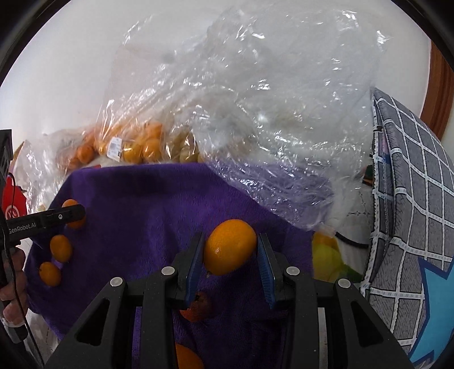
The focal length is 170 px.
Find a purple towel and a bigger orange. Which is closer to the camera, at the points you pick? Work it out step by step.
Purple towel: pixel (145, 213), depth ≈ 17.1 cm
Bigger orange: pixel (232, 242), depth ≈ 10.7 cm
Depths: 10.7 < 17.1
Answer: bigger orange
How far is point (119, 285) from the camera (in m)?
0.061
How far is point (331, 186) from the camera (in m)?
0.114
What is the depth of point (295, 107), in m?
0.132
